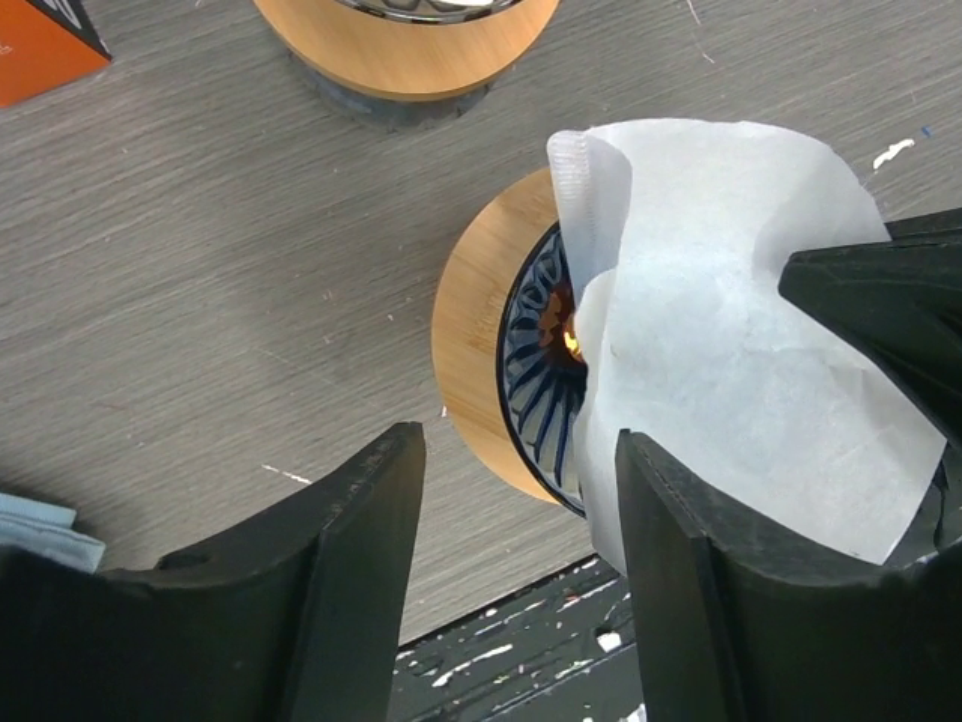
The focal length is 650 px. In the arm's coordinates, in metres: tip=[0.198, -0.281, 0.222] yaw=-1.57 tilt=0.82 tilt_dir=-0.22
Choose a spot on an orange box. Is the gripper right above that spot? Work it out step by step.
Orange box: at (6, 48)
Where the gripper would land: (472, 403)
Error right in the image ≈ -0.165 m
Error up in the image ≈ 0.130 m
Image right, in the arm's axes = (cos(yaw), sin(yaw)) = (cos(-1.57), sin(-1.57)) = (0.001, -1.000)
Image up, in the arm's axes = (-sin(yaw), cos(yaw)) = (1.000, 0.001)
Move = error right · image right + error up · image up = -0.165 · (0.001, -1.000) + 0.130 · (1.000, 0.001) = (0.130, 0.165) m
Target = tip + move = (0.198, -0.281) + (0.130, 0.165) = (0.328, -0.116) m
Length of the move = √(0.130² + 0.165²) = 0.210 m
Lined up (within 0.02 m)? 0.210 ≥ 0.02, so no
